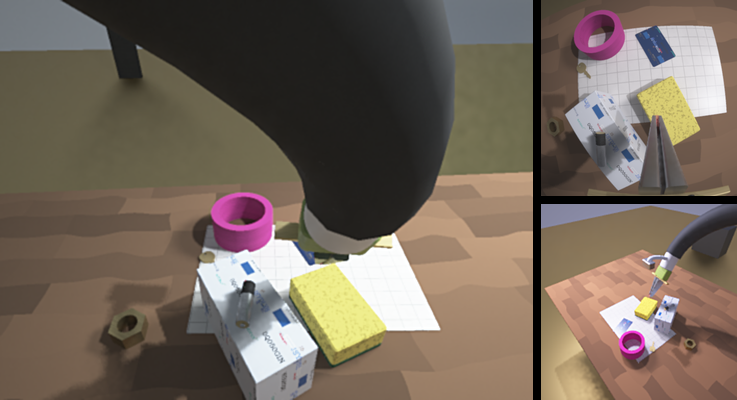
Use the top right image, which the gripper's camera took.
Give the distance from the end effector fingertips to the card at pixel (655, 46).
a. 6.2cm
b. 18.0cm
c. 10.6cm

b

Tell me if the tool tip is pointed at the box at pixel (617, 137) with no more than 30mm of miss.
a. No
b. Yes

a

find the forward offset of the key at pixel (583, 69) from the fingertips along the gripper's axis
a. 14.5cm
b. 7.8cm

a

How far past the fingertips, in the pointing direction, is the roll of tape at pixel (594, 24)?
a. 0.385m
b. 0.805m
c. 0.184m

c

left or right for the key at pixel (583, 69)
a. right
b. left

b

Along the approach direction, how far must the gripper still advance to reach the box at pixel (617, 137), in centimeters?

1.3cm

